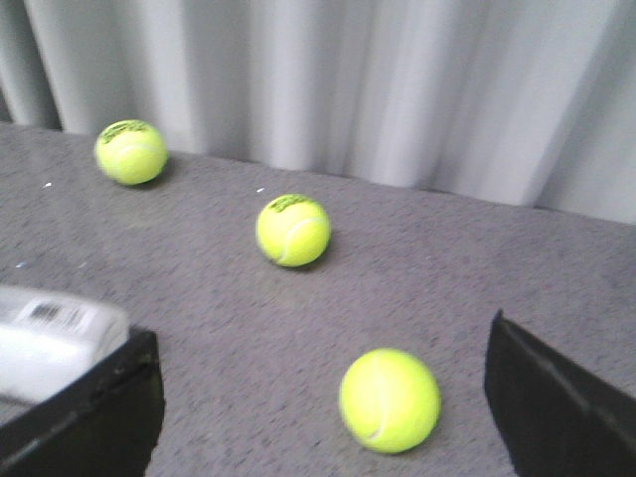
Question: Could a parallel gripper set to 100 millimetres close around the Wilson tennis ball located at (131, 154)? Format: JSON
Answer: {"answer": true}

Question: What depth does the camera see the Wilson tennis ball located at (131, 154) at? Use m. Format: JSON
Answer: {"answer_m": 0.497}

